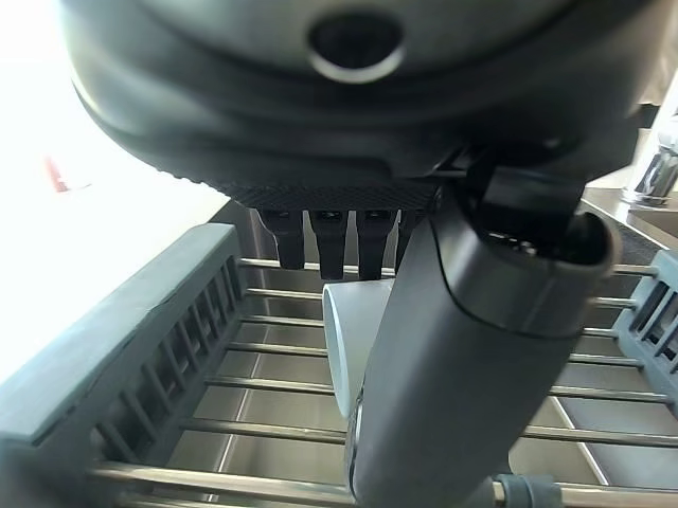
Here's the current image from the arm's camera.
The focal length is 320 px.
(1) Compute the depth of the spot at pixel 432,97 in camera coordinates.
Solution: 47mm.
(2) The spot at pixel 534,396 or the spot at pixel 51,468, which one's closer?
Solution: The spot at pixel 534,396.
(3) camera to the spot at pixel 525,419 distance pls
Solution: 72mm.
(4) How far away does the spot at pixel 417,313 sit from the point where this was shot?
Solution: 67mm.
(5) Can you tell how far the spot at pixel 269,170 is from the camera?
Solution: 60mm.
